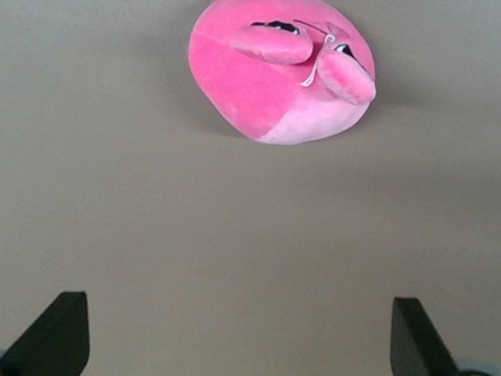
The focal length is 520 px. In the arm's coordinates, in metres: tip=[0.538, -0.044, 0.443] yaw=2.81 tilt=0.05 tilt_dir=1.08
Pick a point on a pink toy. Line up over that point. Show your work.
Pink toy: at (282, 67)
Going straight down, the gripper lands at: (266, 137)
Error right in the picture ~ 0.018 m
Error up in the picture ~ 0.081 m
Picture right, in the arm's axes = (cos(yaw), sin(yaw)) = (cos(2.81), sin(2.81)) = (-0.946, 0.326)
Picture up, in the arm's axes = (-sin(yaw), cos(yaw)) = (-0.326, -0.946)
Move = error right * picture right + error up * picture up = 0.018 * (-0.946, 0.326) + 0.081 * (-0.326, -0.946) = (-0.043, -0.071) m
Target = tip + move = (0.538, -0.044) + (-0.043, -0.071) = (0.495, -0.115) m
Distance to move = sqrt((-0.043)**2 + (-0.071)**2) = 0.083 m
Lined up already (within 0.02 m)? 0.083 >= 0.02, so no
